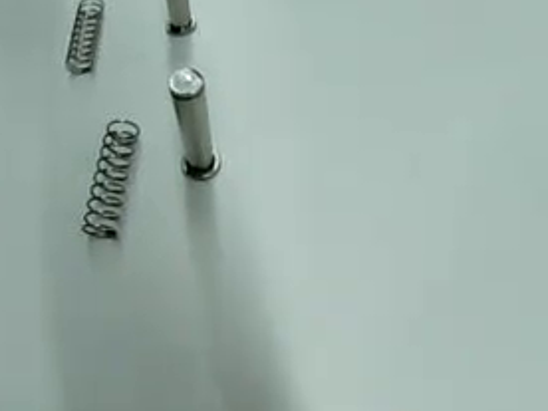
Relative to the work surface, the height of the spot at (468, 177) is 0.0 cm.
